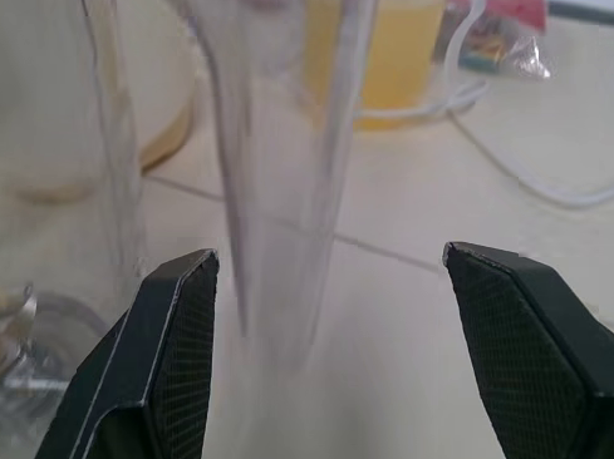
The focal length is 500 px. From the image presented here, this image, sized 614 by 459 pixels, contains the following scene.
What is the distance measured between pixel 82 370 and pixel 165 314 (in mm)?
13

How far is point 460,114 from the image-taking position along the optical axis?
357mm

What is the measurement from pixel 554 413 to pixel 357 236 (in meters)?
0.186

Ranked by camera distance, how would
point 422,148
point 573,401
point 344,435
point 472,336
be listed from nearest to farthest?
point 573,401
point 472,336
point 344,435
point 422,148

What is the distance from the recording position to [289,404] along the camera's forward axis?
7.14 inches

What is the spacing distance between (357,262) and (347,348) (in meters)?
0.049

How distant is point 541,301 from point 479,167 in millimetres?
256

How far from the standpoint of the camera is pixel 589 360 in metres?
0.063

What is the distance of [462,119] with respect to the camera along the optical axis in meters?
0.353

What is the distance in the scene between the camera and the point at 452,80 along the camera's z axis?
1.188 ft

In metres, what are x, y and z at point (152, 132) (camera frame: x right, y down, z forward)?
(-0.083, -0.052, 0.261)

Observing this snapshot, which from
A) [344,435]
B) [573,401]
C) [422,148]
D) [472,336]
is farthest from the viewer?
[422,148]

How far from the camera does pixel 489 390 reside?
0.085 meters

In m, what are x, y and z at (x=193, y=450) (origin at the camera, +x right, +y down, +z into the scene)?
(-0.017, 0.033, 0.071)

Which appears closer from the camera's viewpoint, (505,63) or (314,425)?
(314,425)

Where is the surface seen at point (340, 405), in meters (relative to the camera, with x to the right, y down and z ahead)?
(0.012, 0.065, 0.182)

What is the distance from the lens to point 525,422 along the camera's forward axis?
73 mm

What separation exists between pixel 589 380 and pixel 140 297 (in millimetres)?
60

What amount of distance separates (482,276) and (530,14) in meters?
0.364

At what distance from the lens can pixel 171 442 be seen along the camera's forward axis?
6.2cm

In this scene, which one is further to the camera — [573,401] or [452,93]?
[452,93]

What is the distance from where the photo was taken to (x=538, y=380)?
6.9 cm
